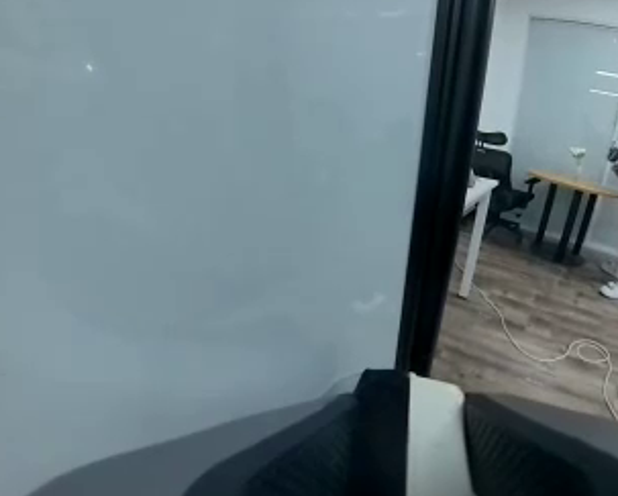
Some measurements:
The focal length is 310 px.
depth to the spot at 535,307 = 1.60 m.
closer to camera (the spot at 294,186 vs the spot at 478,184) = The spot at 294,186.
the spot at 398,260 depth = 0.14 m.
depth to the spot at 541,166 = 2.58 m.
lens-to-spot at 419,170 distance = 0.13 m.
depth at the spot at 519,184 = 2.80 m.
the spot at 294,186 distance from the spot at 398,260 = 0.08 m.
